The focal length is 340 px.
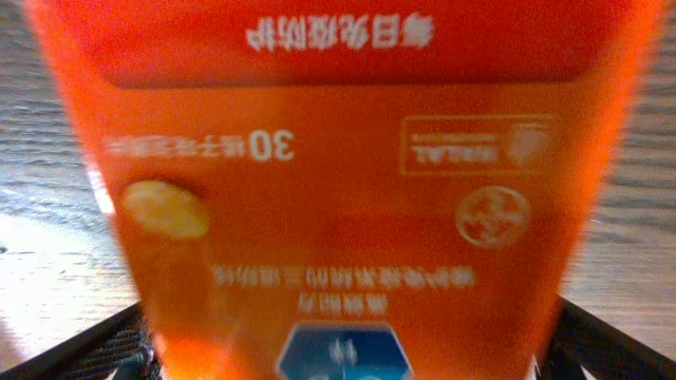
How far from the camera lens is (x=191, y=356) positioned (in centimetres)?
5.8

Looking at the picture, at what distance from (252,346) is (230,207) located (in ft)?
0.084

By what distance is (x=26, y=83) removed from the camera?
0.261 ft

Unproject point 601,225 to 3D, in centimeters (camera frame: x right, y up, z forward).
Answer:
(6.9, -1.0, 8.8)

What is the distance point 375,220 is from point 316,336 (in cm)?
2.3

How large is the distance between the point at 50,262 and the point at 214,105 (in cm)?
10.0

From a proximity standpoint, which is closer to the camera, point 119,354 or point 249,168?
point 249,168

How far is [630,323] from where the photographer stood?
102 mm

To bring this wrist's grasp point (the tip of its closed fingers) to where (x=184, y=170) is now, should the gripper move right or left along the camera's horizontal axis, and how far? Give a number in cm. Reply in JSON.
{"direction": "left", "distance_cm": 1.9}

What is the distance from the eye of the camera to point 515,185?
42 mm

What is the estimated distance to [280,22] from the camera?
3.6 cm

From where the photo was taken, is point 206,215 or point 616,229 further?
point 616,229

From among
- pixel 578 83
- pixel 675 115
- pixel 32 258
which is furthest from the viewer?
pixel 32 258

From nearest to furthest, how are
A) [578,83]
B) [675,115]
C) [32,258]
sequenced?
[578,83]
[675,115]
[32,258]

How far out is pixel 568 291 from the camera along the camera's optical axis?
0.098 meters

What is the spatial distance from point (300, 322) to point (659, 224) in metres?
0.096

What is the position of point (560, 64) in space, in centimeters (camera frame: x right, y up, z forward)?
(2.4, 1.3, 3.6)

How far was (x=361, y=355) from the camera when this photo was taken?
0.181 feet

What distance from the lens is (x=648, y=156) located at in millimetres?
80

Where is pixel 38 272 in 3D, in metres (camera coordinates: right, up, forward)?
(-0.091, -0.026, 0.104)

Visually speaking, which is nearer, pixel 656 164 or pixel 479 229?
pixel 479 229

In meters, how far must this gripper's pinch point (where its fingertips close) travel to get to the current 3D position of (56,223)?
0.082

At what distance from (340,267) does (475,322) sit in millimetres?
23

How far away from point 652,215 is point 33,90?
155mm

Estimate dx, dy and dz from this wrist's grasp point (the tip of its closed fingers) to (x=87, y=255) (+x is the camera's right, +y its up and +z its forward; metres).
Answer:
(-0.073, 0.015, 0.005)

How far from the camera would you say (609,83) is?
37 millimetres
